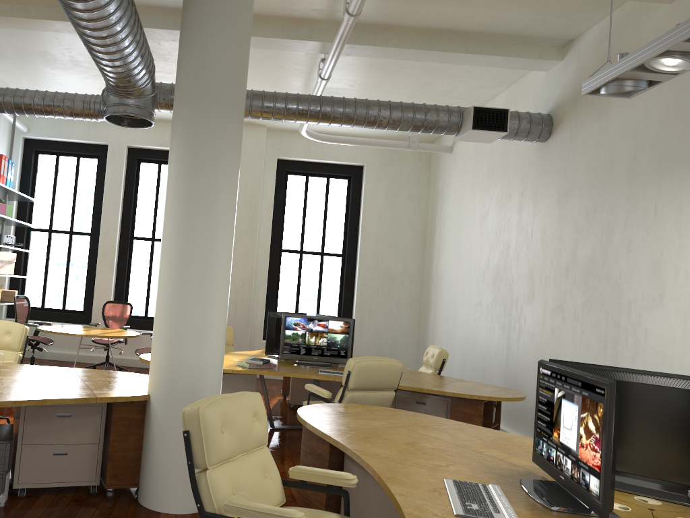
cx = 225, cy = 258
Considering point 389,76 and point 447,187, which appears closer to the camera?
point 389,76

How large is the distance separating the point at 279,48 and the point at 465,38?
201 cm

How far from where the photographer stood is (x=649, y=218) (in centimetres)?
493

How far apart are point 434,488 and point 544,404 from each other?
0.75 metres

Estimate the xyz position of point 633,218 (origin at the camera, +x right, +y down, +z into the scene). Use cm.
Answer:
(350, -35, 514)

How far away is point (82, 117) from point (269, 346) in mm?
3614

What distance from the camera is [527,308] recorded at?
22.4ft

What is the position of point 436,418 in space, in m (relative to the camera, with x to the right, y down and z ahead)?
(1.46, 1.10, 4.14)

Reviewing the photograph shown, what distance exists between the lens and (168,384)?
4012mm

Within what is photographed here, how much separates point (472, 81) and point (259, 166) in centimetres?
388

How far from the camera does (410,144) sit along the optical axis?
380 inches

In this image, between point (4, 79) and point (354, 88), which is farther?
point (4, 79)

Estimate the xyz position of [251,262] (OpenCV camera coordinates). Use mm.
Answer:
(455, 65, 10435)

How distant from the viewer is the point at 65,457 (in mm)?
4089

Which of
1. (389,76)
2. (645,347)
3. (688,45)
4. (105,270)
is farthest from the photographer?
(105,270)

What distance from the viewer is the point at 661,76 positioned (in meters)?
3.32

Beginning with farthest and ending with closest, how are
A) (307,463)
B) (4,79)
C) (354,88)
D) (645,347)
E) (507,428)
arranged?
1. (4,79)
2. (354,88)
3. (507,428)
4. (645,347)
5. (307,463)

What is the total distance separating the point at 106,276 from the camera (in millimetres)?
10678

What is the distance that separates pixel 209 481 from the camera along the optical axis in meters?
2.49

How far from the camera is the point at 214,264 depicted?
4073 millimetres

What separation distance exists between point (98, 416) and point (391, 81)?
5.98 m

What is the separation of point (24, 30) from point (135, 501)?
18.9ft

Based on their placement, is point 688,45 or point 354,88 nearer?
point 688,45
